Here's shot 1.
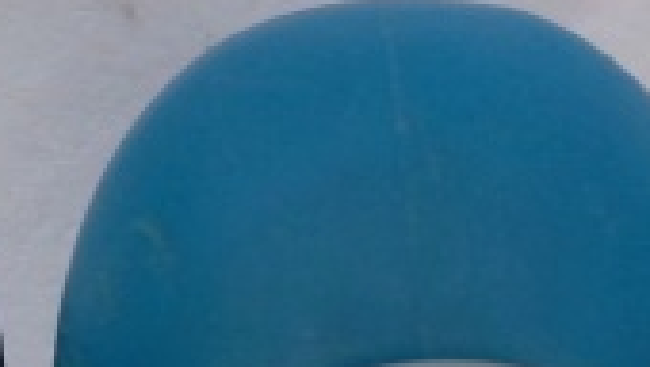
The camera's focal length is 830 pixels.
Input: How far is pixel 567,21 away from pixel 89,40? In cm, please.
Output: 12.0
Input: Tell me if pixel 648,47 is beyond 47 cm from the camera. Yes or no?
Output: No.
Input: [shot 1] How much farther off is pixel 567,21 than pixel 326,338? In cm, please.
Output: 14.3
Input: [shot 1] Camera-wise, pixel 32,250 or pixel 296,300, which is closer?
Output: pixel 296,300
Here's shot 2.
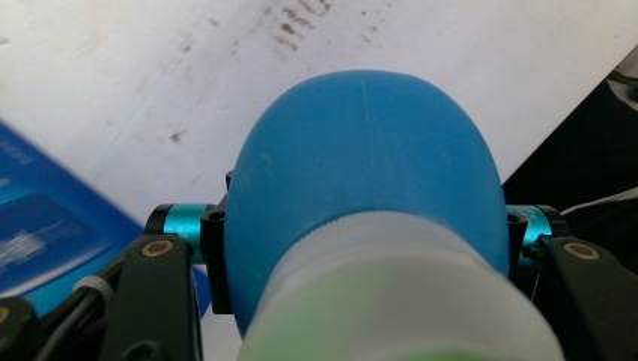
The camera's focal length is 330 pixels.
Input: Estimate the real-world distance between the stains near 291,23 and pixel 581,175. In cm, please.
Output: 37.5
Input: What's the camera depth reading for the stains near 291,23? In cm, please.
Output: 27.3
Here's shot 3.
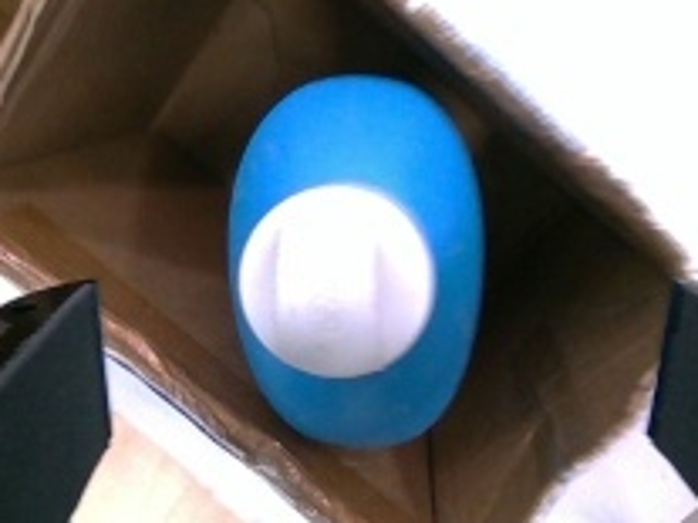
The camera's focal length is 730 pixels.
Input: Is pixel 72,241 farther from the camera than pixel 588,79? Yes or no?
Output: No.
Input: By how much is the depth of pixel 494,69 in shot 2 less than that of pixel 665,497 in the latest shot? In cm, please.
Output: 5.1
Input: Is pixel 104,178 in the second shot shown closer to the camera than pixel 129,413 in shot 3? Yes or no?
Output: Yes.
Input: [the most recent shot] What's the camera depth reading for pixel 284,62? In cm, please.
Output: 30.3
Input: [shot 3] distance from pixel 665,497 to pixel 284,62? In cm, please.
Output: 25.6
